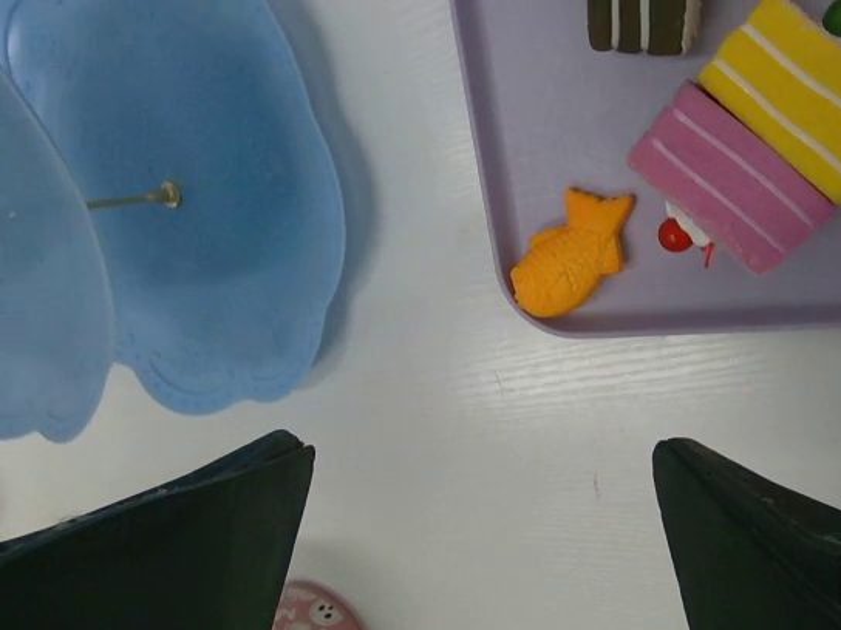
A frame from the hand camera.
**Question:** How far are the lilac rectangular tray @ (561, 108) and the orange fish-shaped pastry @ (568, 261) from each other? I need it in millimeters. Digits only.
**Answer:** 62

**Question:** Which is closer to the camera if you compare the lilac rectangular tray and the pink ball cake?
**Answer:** pink ball cake

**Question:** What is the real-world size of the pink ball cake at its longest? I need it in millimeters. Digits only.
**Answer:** 64

